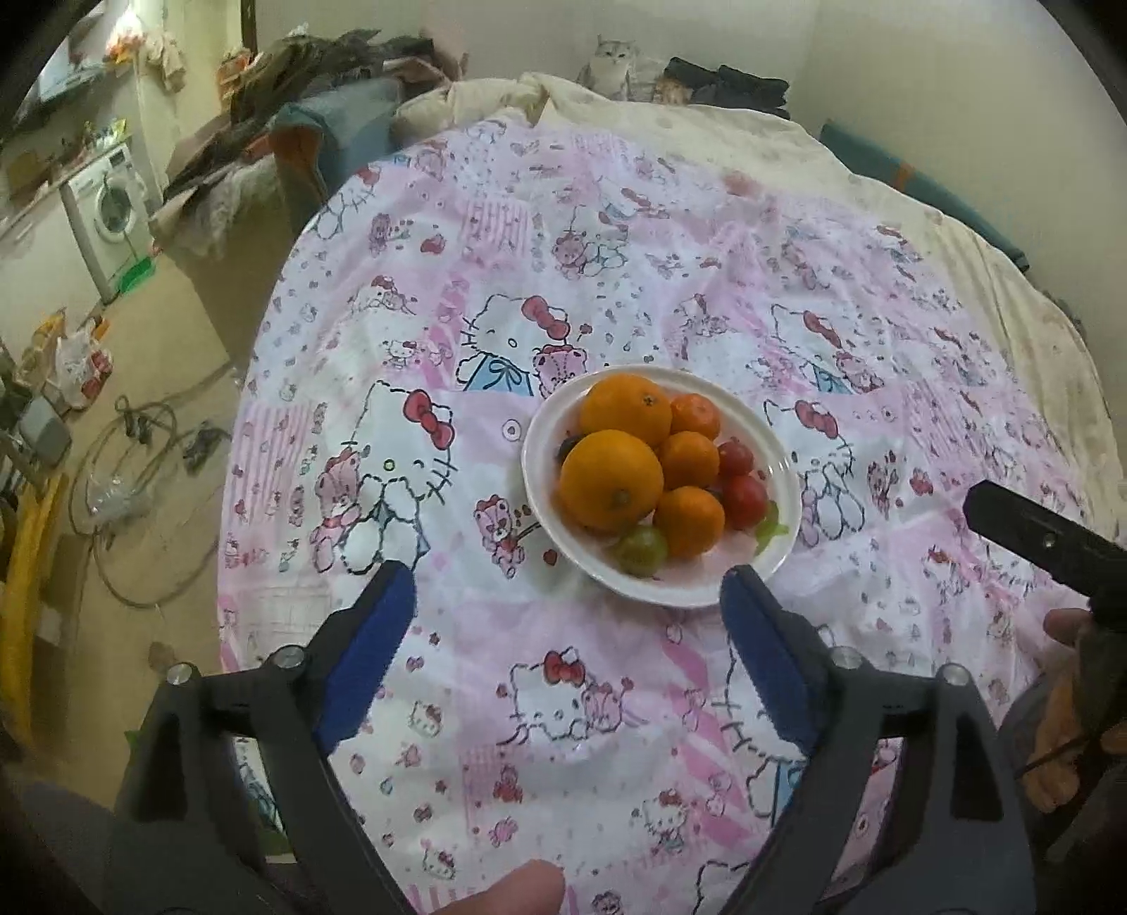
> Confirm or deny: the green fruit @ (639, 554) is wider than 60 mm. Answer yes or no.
no
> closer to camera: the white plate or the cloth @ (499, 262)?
The white plate is closer to the camera.
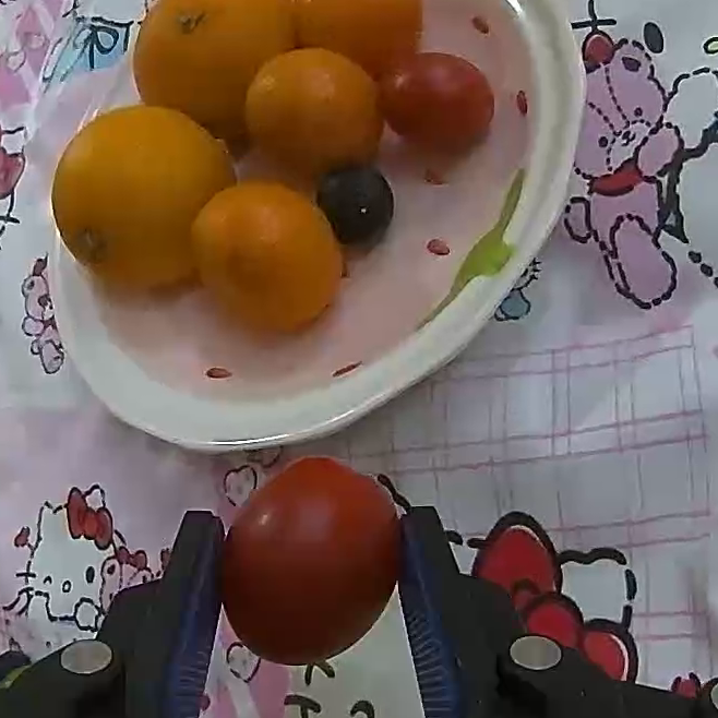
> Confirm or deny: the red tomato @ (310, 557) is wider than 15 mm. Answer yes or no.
yes
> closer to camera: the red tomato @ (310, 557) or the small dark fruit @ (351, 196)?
The red tomato is closer to the camera.
